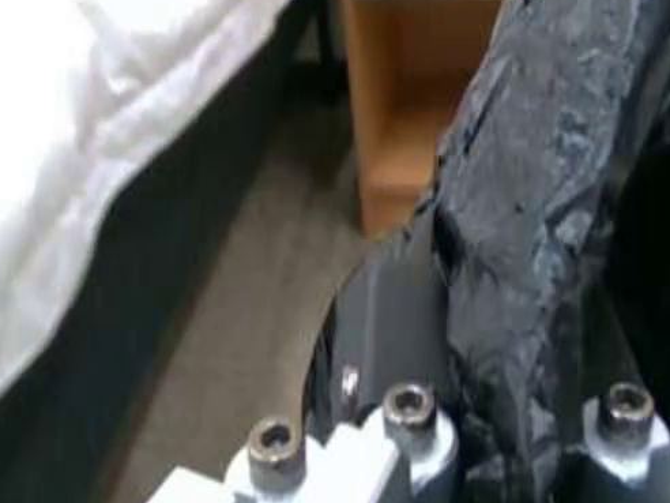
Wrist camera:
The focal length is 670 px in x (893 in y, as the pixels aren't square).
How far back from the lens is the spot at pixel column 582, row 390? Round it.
It's about 10 centimeters away.
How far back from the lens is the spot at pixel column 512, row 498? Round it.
It's about 9 centimeters away.
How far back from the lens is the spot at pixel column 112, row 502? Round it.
It's about 77 centimeters away.
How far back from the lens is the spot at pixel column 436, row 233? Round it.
It's about 12 centimeters away.
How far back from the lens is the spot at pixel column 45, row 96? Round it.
It's about 38 centimeters away.
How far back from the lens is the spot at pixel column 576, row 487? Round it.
It's about 9 centimeters away.
